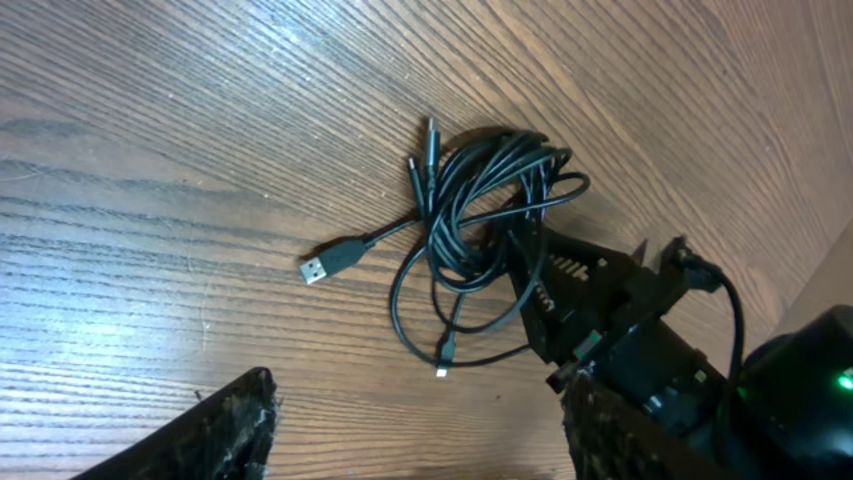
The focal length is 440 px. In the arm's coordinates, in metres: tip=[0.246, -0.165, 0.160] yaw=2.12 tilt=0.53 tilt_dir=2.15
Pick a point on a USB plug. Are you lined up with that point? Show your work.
USB plug: pixel (317, 268)
Going straight down, the gripper lands at: (262, 183)
Gap right in the image ~ 0.024 m
Gap up in the image ~ -0.056 m
Image right, in the arm's axes = (cos(yaw), sin(yaw)) = (cos(2.12), sin(2.12)) = (-0.522, 0.853)
Image up, in the arm's axes = (-sin(yaw), cos(yaw)) = (-0.853, -0.522)
Move = gap right * image right + gap up * image up = 0.024 * (-0.522, 0.853) + (-0.056) * (-0.853, -0.522) = (0.035, 0.050) m
Goal = tip + move = (0.246, -0.165) + (0.035, 0.050) = (0.281, -0.115) m
Length of the move = sqrt(0.035**2 + 0.050**2) = 0.061 m
Lined up (within 0.02 m)? 0.061 >= 0.02, so no
